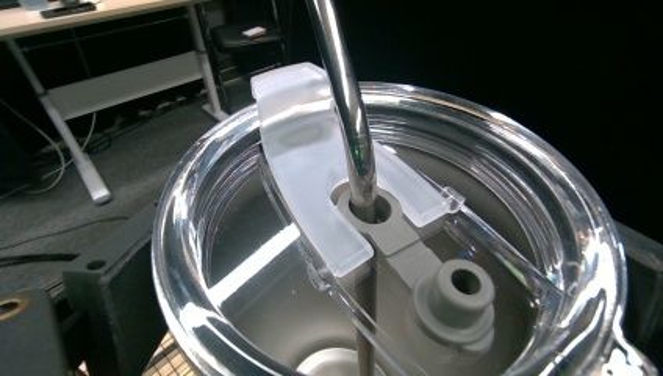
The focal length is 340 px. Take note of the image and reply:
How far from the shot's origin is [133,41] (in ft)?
5.274

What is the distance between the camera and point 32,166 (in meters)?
1.378

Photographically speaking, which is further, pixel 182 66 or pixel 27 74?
pixel 182 66

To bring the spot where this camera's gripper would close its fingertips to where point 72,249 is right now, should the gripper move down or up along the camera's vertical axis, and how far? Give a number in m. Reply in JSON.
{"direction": "down", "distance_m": 0.224}

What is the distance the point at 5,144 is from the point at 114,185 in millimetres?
393

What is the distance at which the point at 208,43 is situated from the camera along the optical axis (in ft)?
5.879

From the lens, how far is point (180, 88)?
2.072 metres

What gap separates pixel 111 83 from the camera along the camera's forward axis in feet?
5.280

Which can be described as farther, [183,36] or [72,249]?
[183,36]

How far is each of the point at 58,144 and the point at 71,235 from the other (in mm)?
630

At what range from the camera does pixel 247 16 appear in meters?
2.005

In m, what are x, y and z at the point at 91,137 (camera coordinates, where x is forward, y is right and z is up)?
(1.815, -1.295, 0.276)

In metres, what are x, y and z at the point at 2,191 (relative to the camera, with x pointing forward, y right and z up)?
(1.520, -1.484, -0.016)

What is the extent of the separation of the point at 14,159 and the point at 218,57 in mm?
1209

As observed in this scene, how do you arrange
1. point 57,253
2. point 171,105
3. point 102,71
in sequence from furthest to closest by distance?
point 171,105 → point 102,71 → point 57,253

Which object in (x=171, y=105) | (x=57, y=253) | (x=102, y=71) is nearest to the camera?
(x=57, y=253)

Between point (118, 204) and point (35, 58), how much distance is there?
687 mm

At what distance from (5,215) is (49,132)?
43.3 cm

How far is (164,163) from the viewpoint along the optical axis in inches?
65.79

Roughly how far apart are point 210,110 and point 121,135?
50.0 cm

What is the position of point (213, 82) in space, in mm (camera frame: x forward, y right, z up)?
(1882, -658, 589)

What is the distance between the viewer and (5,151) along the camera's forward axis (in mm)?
1300

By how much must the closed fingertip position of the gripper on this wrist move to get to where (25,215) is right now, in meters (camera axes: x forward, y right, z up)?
(1.299, -1.293, -0.106)

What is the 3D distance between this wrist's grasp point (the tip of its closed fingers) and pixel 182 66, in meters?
1.959

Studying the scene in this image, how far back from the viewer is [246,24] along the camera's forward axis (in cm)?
192.9
